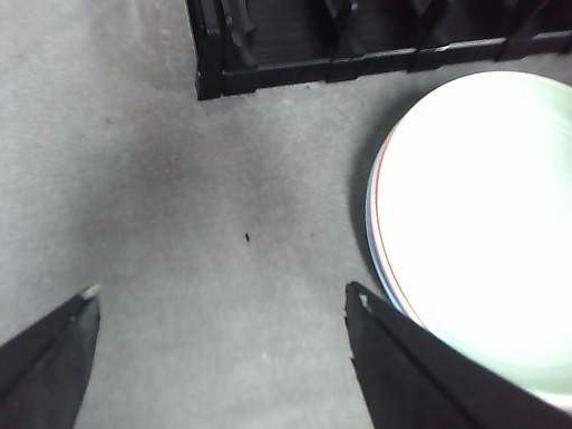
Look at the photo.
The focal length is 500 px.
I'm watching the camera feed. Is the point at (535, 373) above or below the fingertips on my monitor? Below.
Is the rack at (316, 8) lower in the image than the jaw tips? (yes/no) No.
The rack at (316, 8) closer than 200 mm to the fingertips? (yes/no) No.
